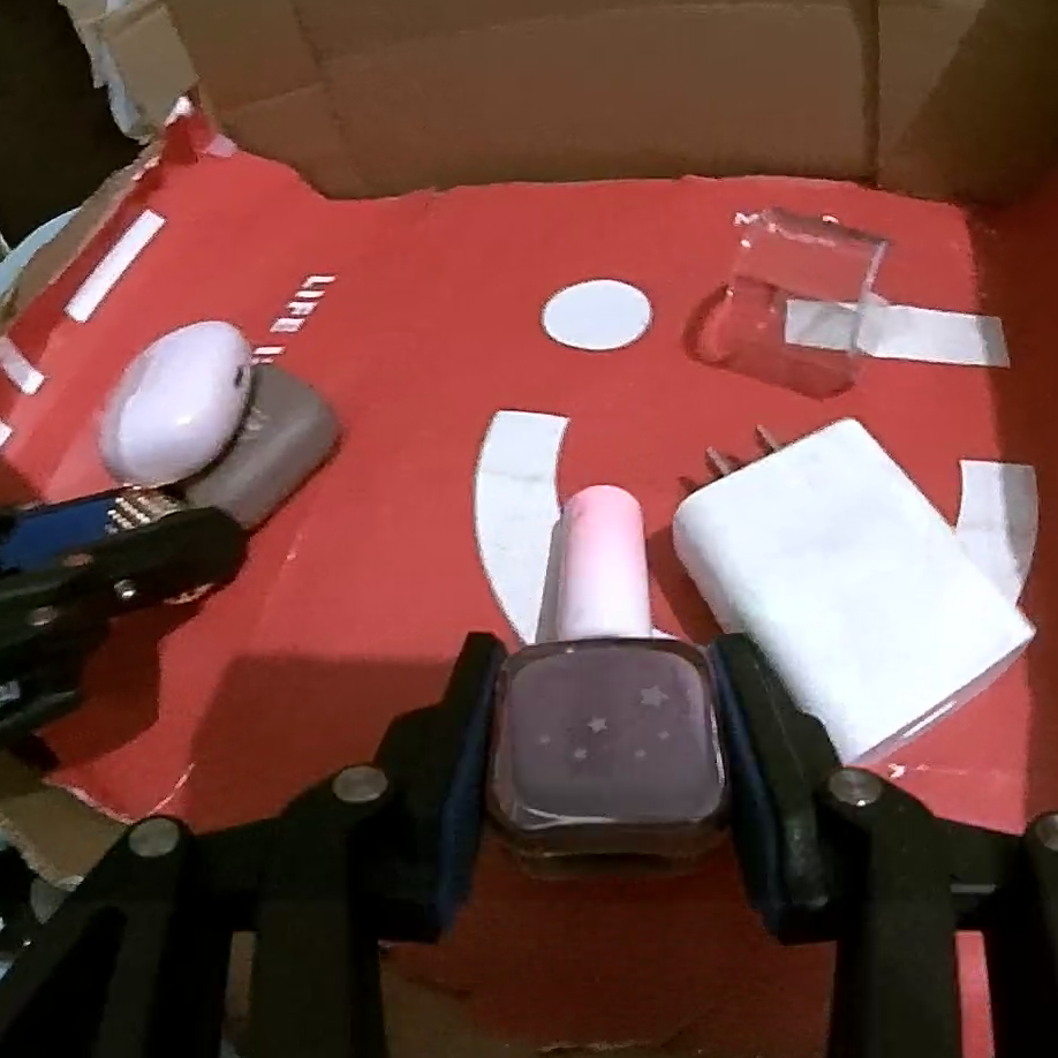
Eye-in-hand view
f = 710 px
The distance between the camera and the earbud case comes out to 15 centimetres.
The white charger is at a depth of 11 centimetres.
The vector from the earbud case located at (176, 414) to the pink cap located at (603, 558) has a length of 11 centimetres.
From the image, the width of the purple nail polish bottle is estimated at 3 centimetres.
